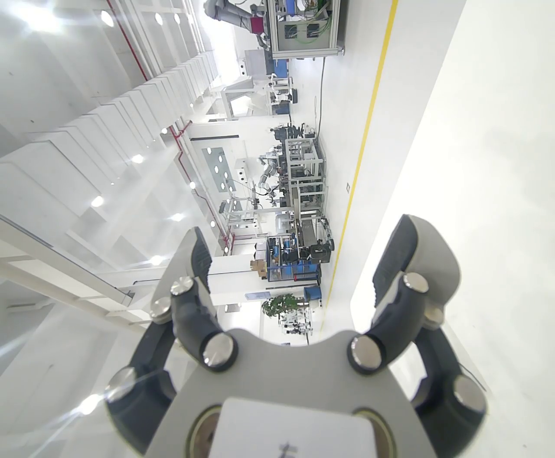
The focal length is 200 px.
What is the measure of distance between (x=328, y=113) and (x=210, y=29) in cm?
853.9

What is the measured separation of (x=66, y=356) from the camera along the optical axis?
473.4 centimetres

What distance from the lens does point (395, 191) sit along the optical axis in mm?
413

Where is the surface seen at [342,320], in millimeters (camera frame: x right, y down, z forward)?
(954, 2080, 3784)

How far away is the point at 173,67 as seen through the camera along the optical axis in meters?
8.29

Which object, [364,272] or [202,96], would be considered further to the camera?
[202,96]

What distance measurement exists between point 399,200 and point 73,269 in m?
6.50

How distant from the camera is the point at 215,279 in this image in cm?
613.6

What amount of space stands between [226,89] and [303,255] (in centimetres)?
919.0

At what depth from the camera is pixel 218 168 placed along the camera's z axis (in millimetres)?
9876

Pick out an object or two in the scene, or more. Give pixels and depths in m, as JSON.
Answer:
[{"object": "desk", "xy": [498, 152], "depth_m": 0.209}]

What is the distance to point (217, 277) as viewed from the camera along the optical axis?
20.240ft

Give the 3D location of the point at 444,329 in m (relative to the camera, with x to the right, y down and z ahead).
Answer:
(0.237, 0.183, 0.306)

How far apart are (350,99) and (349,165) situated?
83.4 centimetres

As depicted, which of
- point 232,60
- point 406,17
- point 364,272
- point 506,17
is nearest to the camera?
point 506,17

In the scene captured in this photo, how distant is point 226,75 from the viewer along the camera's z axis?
938.7cm

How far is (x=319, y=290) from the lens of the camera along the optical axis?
19.739ft

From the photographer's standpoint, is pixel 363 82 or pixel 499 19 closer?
pixel 499 19
